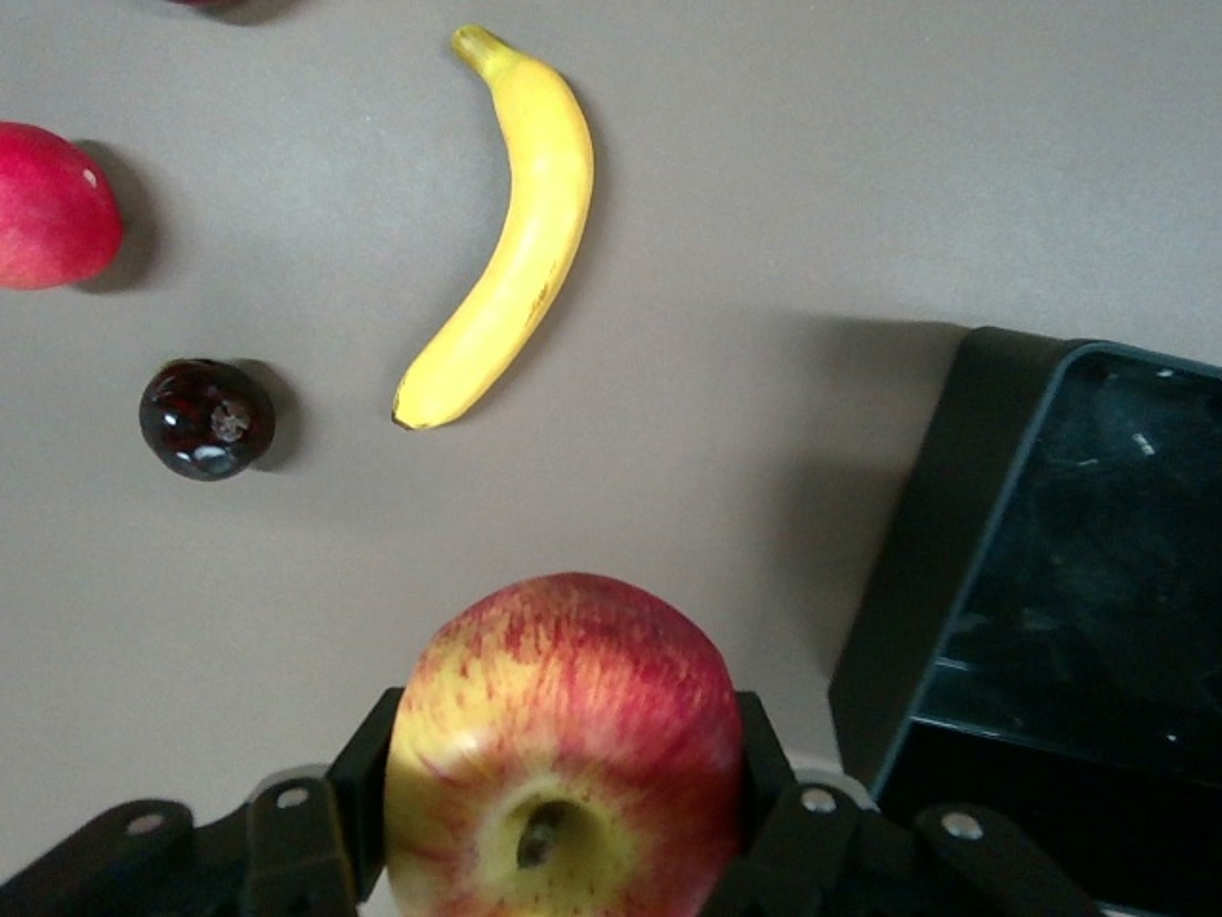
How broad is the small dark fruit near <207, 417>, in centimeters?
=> 5.9 cm wide.
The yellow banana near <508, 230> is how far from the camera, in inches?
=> The camera is 13.2 in from the yellow banana near <508, 230>.
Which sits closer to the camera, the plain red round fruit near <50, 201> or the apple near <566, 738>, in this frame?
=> The apple is in front.
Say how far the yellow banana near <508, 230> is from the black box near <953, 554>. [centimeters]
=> Best guess: 23.6 cm.
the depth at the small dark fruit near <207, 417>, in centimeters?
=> The depth is 35.6 cm.
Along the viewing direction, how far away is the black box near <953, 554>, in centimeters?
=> Estimated at 29.4 cm.
